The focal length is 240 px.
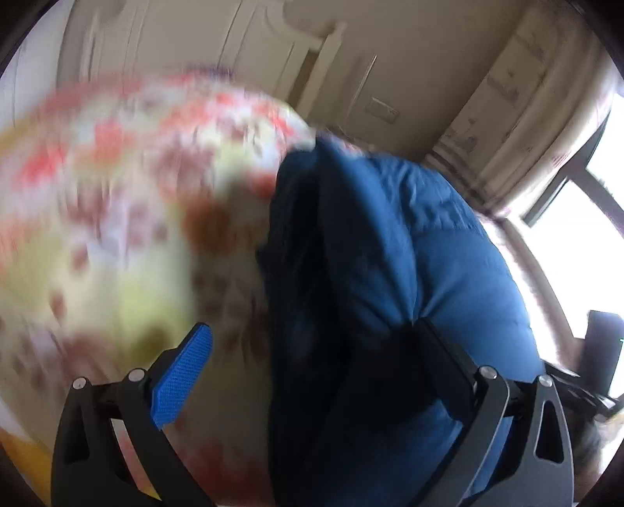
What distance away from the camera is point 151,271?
0.465 feet

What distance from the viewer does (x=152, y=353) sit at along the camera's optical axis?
0.391 ft

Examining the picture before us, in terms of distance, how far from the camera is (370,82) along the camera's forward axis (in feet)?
3.082

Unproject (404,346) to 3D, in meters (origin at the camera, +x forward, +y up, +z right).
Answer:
(0.100, -0.041, 0.043)

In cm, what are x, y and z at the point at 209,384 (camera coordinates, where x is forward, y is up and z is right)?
(13.2, -8.3, -6.7)

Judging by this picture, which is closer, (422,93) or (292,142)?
(292,142)

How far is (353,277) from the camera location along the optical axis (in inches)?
4.32

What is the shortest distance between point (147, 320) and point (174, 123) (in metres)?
0.240

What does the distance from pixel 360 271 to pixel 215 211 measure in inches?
6.43

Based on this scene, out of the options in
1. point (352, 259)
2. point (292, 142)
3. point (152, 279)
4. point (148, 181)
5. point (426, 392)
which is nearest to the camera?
point (426, 392)

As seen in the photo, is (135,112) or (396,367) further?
(135,112)

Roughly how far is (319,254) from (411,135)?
4.396 ft

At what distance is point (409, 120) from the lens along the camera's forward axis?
107.4cm

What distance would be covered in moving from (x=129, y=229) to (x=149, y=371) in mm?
123

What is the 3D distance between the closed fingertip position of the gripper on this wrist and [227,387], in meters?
0.076

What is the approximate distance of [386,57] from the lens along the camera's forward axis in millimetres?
828

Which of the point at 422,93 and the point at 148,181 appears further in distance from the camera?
the point at 422,93

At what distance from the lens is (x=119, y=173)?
156 millimetres

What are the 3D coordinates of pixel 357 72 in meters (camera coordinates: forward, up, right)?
(0.900, 0.903, 0.227)

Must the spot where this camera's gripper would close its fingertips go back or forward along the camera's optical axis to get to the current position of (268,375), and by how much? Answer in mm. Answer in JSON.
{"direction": "forward", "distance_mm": 22}

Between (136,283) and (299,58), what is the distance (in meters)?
1.180

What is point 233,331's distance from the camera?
16.4cm

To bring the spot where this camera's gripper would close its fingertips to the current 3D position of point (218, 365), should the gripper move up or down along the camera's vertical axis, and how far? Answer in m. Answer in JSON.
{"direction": "down", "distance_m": 0.039}

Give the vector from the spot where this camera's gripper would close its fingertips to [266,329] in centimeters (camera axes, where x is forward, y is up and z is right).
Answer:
(4.5, -2.0, -3.4)

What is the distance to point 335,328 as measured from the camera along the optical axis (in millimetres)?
109

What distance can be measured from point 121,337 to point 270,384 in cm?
10.6

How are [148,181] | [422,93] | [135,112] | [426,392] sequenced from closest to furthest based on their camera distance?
[426,392], [148,181], [135,112], [422,93]
